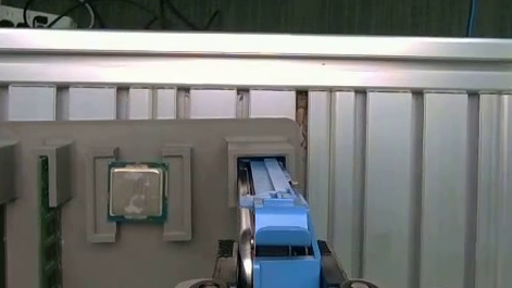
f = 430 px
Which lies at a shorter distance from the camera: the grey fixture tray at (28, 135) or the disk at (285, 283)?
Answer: Looks like the disk.
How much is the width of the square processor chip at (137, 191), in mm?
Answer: It measures about 36 mm.
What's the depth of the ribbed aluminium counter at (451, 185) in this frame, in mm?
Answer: 297 mm.
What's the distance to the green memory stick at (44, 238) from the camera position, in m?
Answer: The green memory stick at (44, 238) sits about 0.252 m away.
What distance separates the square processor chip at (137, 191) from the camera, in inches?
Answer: Approximately 10.5 in.
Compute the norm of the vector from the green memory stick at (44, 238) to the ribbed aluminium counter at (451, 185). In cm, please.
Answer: That's roughly 26.6 cm.
